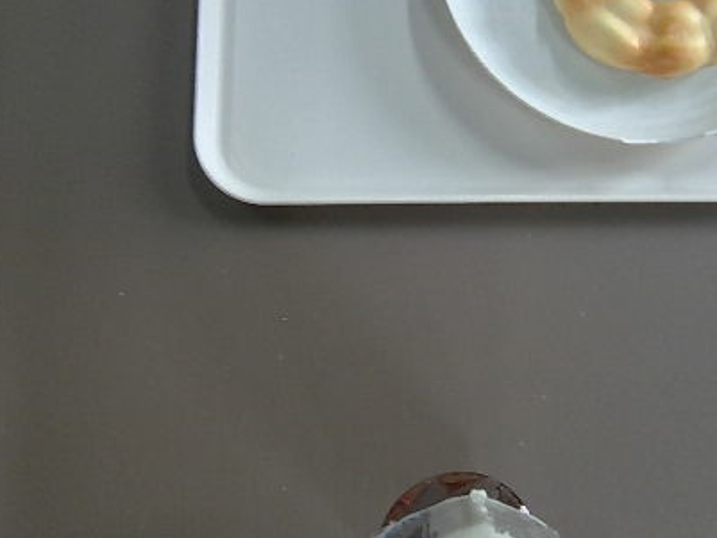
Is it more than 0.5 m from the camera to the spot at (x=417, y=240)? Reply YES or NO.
NO
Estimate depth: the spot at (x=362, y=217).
40.3 cm
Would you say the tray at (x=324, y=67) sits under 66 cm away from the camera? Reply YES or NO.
YES
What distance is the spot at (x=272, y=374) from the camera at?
39.5 cm
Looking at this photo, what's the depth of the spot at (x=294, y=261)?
40.2 cm
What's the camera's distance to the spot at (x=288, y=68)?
41.3 cm
